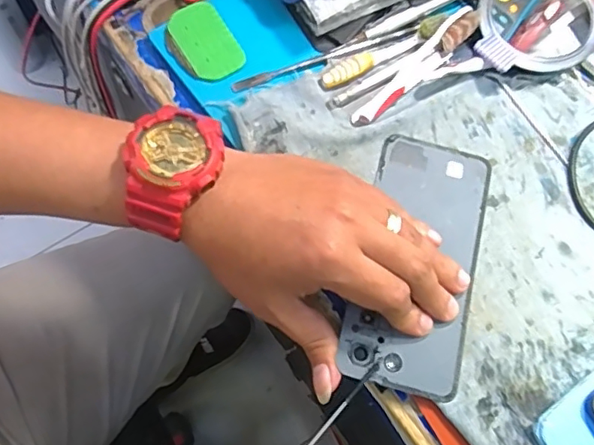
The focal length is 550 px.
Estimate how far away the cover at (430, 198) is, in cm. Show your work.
Opposite edges: (433, 144), (393, 390)
Real size ≈ 15.1 cm
Apparent size = √((433 − 393)² + (390 − 144)²) = 249 px
Distance from the camera = focal length × real size ÷ apparent size = 550 × 15.1 ÷ 249 = 33.4 cm
